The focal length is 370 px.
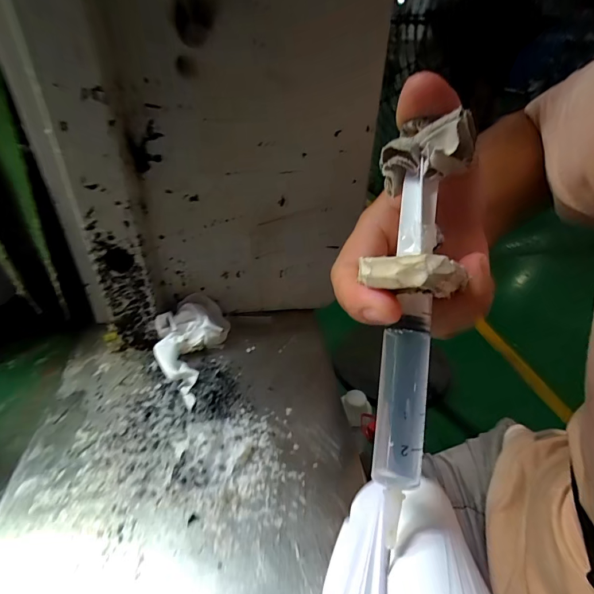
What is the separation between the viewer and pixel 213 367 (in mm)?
334

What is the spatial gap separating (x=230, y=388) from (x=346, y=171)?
0.213 m

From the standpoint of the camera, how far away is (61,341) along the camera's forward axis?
375 mm

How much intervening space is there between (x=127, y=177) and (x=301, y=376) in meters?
0.210

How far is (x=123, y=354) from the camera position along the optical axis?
343 mm

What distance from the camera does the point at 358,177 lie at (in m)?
0.326

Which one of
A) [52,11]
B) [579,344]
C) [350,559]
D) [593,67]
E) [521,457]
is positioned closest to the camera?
[350,559]

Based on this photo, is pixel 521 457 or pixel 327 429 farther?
pixel 521 457

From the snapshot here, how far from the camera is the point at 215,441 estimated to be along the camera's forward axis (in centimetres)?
26.0

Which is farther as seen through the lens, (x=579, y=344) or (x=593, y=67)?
(x=579, y=344)

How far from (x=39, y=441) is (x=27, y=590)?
0.317 feet

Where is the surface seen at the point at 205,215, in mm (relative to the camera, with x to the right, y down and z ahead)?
(-81, -72, 327)

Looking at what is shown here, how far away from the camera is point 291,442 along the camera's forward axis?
0.275m

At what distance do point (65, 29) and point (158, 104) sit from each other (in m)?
0.067

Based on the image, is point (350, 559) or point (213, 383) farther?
point (213, 383)

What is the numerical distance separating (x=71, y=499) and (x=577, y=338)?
602mm

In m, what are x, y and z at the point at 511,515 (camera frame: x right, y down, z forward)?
(0.193, 0.196, 0.333)

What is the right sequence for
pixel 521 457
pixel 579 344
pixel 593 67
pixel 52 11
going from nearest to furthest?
pixel 52 11 → pixel 593 67 → pixel 521 457 → pixel 579 344

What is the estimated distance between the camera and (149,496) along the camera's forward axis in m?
0.241

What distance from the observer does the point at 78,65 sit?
224 millimetres

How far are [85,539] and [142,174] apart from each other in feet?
0.837

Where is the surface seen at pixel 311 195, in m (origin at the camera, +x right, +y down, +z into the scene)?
(0.013, -0.091, 0.332)

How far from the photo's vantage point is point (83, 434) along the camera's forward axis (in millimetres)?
275
